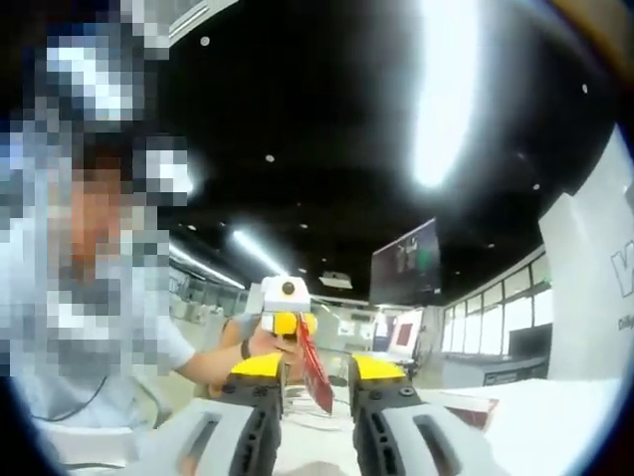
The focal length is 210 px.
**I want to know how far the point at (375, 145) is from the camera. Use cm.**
It's roughly 189.2 centimeters from the lens.

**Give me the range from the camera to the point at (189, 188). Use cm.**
About 283.6 centimeters.

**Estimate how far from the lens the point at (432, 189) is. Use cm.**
Estimated at 218.4 centimeters.

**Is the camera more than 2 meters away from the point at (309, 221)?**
Yes

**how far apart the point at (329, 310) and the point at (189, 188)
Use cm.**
Best guess: 406.9 centimeters.

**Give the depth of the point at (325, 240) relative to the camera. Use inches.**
That's 142.0 inches.

